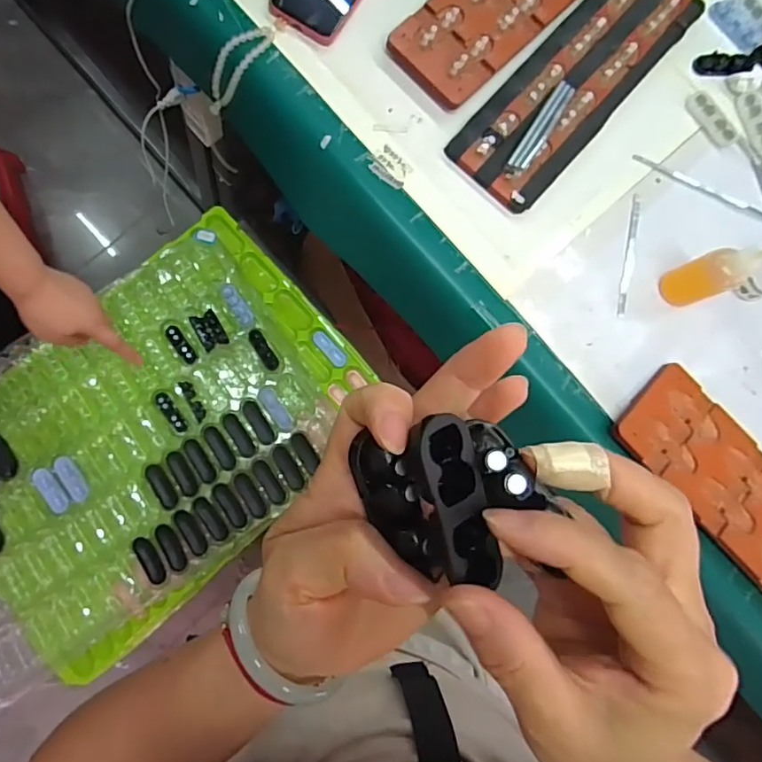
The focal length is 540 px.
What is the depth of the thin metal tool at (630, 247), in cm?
54.5
